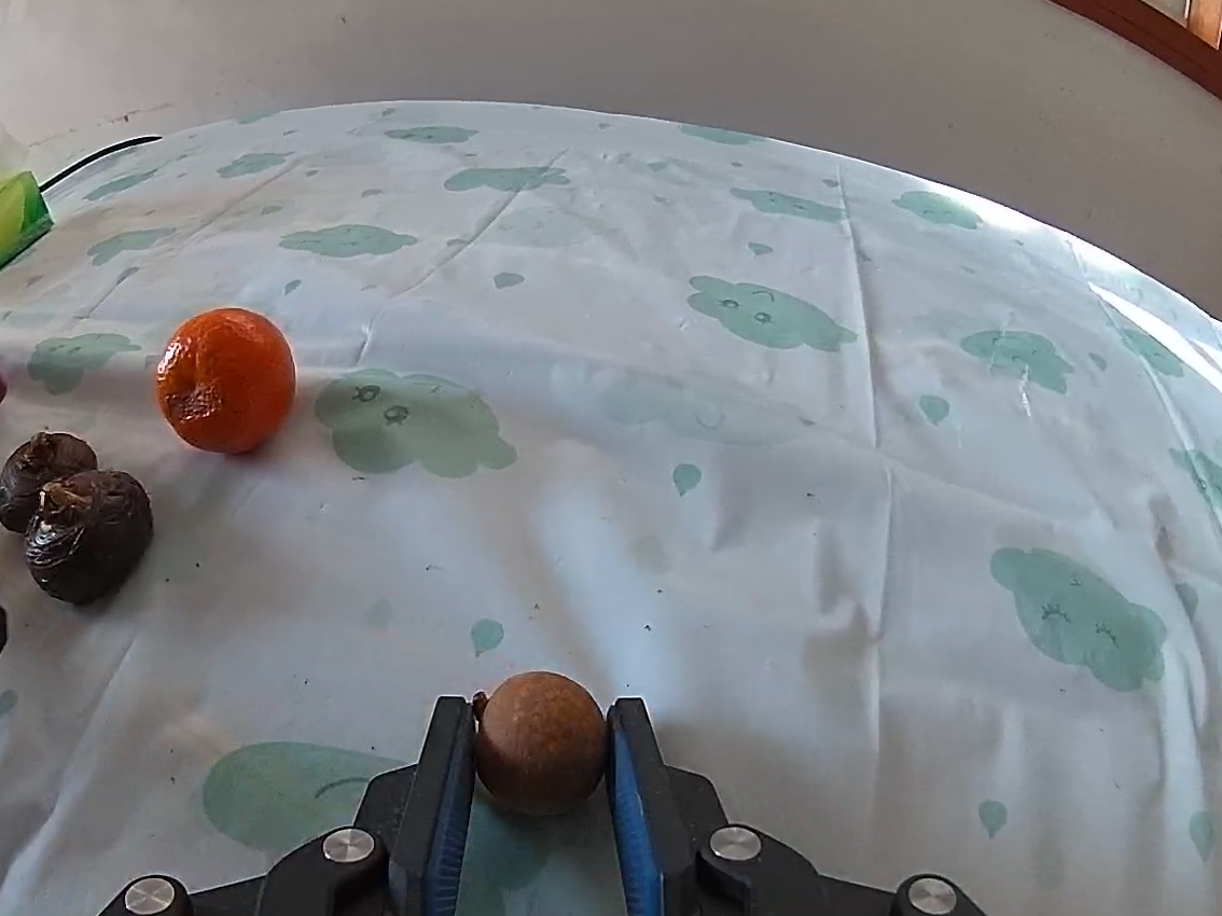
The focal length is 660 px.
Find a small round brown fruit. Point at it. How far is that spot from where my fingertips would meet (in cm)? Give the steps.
Where the fingertips would meet: pixel (542, 733), depth ~ 12.9 cm
Small round brown fruit: pixel (540, 741), depth ~ 10.8 cm
Ahead = object depth - fingertip depth = 10.8 - 12.9 = -2.1 cm
Right of the fingertips ~ -0.1 cm
Down from the fingertips ~ -0.5 cm
Straight-line distance = sqrt(ahead**2 + right**2 + down**2) = sqrt((-2.1)**2 + (-0.1)**2 + (-0.5)**2) = 2.2 cm
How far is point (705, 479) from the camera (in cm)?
16.9
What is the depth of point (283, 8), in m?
0.667
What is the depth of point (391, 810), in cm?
8.9
